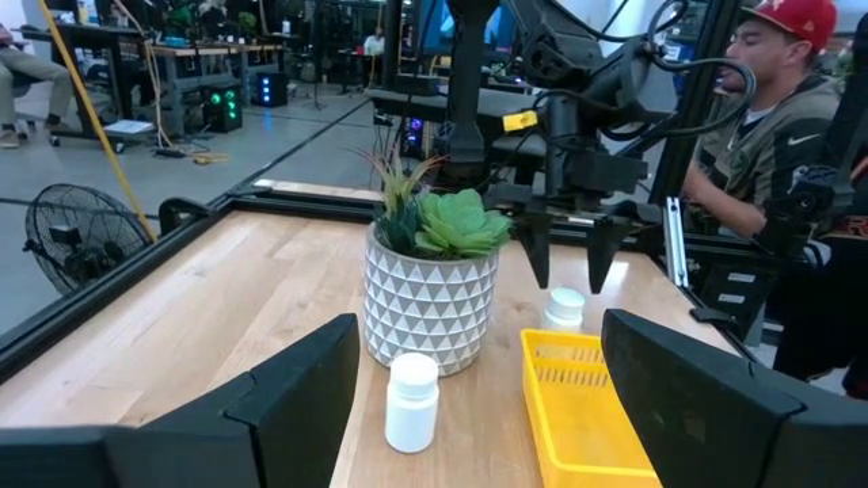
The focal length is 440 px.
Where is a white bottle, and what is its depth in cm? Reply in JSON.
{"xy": [414, 391], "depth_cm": 32.3}
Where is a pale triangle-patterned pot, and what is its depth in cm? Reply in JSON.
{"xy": [429, 297], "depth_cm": 38.8}
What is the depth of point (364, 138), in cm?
427.8
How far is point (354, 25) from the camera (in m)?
4.792
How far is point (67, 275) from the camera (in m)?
1.513
